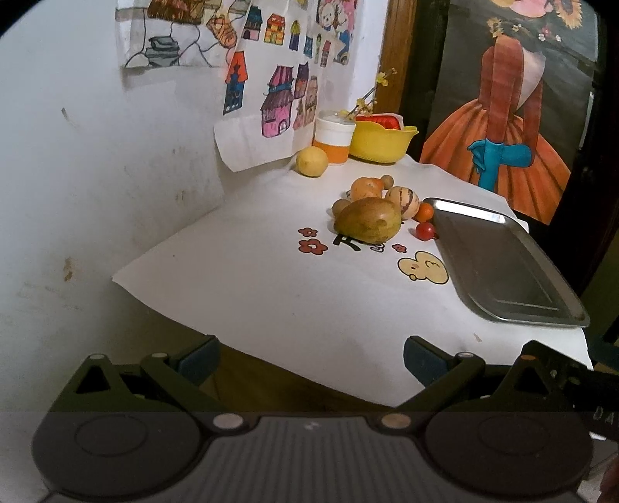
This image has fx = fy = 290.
Q1. Next, the distance between the surface at (250,210) and the white paper-covered table at pixel (294,310). [centimeters]
A1. Taking depth into account, the surface at (250,210) and the white paper-covered table at pixel (294,310) are 17.7 centimetres apart.

Q2. So how far away from us is the white paper-covered table at pixel (294,310) in this picture (centimeters)?
A2. The distance from the camera to the white paper-covered table at pixel (294,310) is 22.7 centimetres.

Q3. What depth would a depth sensor at the camera report for the surface at (136,254) (centimeters)?
A3. From the lens, the surface at (136,254) is about 24.6 centimetres away.

Q4. The surface at (279,131) is how far from the surface at (205,79) (centimeters)?
A4. The straight-line distance between the surface at (205,79) and the surface at (279,131) is 18.3 centimetres.

Q5. distance from camera to the surface at (205,79) (centimeters)?
A5. The camera sees the surface at (205,79) at a depth of 24.1 centimetres.

Q6. Compute the norm of the vector from the surface at (136,254) to the surface at (378,259). [centimeters]
A6. The estimated distance from the surface at (378,259) to the surface at (136,254) is 25.3 centimetres.

Q7. the surface at (378,259) vs the surface at (248,153), which is further away
A7. Seen from the camera, of the surface at (378,259) and the surface at (248,153) the further one is the surface at (248,153).

Q8. Depth estimate for the surface at (279,131), please. [centimeters]
A8. The camera is separated from the surface at (279,131) by 41.3 centimetres.

